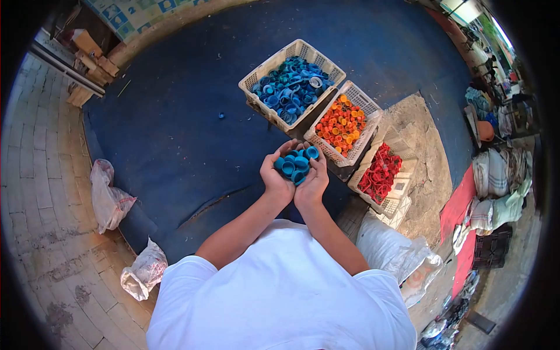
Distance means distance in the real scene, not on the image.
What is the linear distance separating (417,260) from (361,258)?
1.627 ft

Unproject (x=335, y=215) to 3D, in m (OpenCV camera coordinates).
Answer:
(0.558, 0.363, 1.536)

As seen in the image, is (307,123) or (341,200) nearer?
(307,123)

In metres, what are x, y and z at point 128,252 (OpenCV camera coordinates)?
(-1.603, 0.840, 1.344)

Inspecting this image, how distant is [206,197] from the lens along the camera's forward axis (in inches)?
55.43

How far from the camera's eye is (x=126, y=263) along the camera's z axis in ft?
4.120

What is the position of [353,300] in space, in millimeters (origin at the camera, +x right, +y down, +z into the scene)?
(113, 179, 191)

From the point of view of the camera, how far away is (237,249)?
378 millimetres

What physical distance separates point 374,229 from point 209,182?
1.282 meters

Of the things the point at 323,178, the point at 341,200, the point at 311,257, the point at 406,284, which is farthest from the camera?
the point at 341,200

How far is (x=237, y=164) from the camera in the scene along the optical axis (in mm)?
1398

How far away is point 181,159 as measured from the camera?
1411 millimetres

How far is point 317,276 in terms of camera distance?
0.245 meters

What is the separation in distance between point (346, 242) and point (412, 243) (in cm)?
60.5

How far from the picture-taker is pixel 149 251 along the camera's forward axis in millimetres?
1314

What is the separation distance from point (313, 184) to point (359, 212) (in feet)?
3.418

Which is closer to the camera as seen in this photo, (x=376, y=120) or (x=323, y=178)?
(x=323, y=178)

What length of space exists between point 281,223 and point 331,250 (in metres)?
0.154

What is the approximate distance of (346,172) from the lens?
974mm

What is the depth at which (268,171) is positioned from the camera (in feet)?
1.312

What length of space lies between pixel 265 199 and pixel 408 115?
2.079 metres

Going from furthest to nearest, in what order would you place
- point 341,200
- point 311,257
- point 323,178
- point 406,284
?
point 341,200
point 406,284
point 323,178
point 311,257

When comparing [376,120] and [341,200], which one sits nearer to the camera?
[376,120]
